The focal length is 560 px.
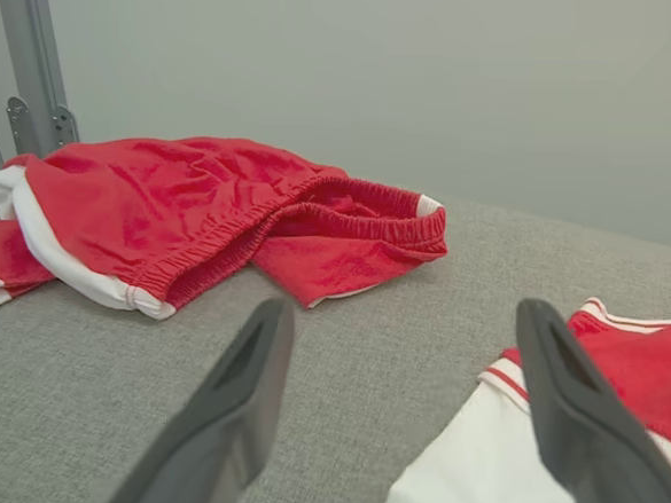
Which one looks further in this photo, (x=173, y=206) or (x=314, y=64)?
(x=314, y=64)

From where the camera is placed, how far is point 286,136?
768mm

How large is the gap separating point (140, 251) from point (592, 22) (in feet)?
1.822

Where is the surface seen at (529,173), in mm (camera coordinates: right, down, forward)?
(251, -101, 709)

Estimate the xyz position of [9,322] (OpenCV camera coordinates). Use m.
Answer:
(-0.158, 0.035, 0.285)

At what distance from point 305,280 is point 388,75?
0.463m

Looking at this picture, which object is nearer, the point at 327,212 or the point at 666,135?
the point at 327,212

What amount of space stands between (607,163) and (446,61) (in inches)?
9.30

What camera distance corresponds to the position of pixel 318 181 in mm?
330

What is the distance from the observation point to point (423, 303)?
1.006ft

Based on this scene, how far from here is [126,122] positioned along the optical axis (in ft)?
2.703

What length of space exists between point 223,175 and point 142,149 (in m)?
0.058

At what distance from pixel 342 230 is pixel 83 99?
0.651 m

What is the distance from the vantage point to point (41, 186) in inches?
12.47

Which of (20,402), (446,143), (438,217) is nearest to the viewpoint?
(20,402)

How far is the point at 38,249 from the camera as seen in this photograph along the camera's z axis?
0.294m

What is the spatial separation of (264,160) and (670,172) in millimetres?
535

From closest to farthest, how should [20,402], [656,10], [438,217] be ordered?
[20,402]
[438,217]
[656,10]

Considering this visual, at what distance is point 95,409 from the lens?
0.238 meters

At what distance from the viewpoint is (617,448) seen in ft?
0.232

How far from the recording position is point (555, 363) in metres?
0.086

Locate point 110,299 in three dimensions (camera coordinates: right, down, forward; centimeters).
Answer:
(-10.8, 2.4, 28.1)

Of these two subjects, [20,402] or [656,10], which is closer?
[20,402]
